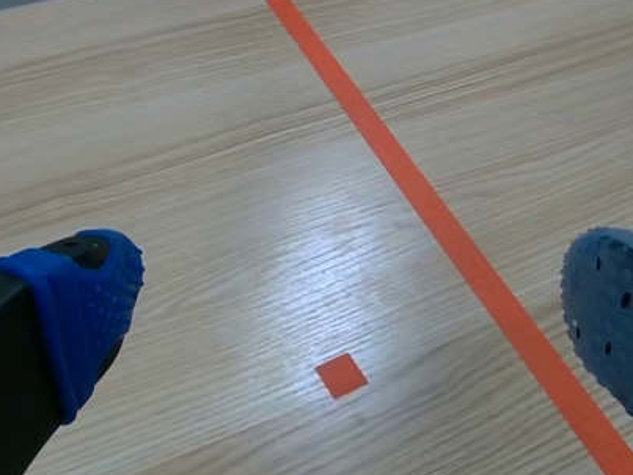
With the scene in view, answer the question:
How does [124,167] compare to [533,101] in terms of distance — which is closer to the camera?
[124,167]

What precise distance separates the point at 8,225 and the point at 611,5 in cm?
50.9

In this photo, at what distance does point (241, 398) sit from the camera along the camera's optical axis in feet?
1.003

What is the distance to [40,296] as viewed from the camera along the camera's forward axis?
0.091 meters

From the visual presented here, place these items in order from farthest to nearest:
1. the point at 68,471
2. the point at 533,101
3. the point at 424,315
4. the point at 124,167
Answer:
the point at 533,101 > the point at 124,167 > the point at 424,315 > the point at 68,471

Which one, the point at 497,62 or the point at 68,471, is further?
the point at 497,62

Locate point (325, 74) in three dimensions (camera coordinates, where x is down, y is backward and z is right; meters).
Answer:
(-0.121, -0.458, 0.007)

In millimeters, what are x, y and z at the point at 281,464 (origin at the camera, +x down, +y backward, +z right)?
(106, -288, -16)

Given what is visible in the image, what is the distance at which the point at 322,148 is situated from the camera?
412 millimetres

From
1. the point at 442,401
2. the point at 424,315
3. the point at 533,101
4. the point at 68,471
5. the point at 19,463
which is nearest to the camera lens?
the point at 19,463

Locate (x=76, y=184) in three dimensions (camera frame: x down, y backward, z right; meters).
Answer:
(-0.033, -0.384, -0.151)

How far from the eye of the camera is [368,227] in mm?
374

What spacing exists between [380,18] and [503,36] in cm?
10.0

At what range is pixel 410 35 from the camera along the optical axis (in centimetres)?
49.3

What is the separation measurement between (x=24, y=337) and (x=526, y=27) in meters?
0.507

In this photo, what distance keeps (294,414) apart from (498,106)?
272 mm

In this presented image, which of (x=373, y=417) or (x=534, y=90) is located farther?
(x=534, y=90)

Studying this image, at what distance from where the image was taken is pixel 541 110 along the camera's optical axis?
44.6 cm

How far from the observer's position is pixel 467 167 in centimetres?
40.8

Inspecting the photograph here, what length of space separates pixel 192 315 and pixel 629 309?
0.863 ft

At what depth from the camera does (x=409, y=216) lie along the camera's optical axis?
38.0cm

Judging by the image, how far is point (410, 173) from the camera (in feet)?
1.316

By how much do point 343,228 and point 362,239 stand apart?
0.044 ft
